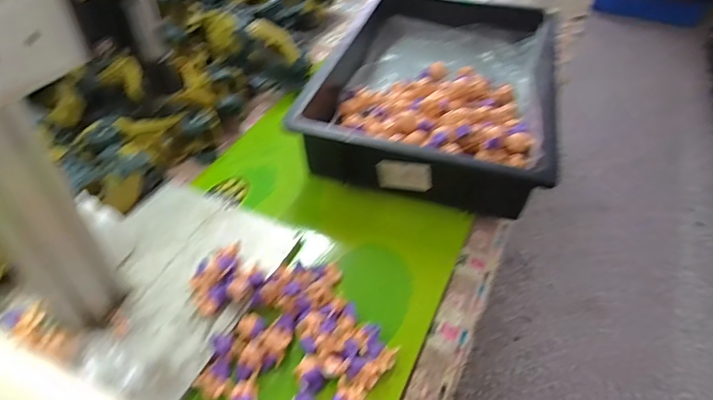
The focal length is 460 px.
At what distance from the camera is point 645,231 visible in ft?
4.363

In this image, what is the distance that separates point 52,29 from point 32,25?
1.4 centimetres

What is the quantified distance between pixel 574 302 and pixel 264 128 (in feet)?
3.260

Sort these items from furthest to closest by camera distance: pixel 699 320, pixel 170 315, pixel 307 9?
pixel 699 320 → pixel 307 9 → pixel 170 315

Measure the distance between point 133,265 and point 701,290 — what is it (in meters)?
1.344

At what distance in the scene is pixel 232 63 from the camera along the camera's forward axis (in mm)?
698

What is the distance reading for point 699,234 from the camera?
1290 mm

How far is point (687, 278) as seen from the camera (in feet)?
4.040

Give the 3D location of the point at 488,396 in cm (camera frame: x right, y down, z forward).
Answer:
(30.9, 45.9, 109.7)

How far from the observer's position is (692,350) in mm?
1126

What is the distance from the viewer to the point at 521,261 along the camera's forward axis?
1339 millimetres

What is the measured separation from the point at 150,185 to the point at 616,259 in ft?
4.075

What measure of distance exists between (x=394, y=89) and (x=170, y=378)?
50.0cm

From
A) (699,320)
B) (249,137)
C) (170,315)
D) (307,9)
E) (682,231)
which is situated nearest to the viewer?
(170,315)

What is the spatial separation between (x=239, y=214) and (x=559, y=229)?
110.5cm

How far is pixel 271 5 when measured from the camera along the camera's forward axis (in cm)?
73.9

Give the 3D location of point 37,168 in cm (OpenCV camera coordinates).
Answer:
(-23.6, -2.3, 33.2)

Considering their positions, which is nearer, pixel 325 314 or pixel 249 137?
pixel 325 314

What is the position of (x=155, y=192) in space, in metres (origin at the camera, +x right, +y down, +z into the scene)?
(-0.252, -0.010, 0.570)

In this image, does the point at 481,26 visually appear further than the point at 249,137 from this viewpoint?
Yes

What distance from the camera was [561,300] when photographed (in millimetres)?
1244

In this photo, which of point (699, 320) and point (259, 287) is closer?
point (259, 287)

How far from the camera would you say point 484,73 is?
78.5 cm
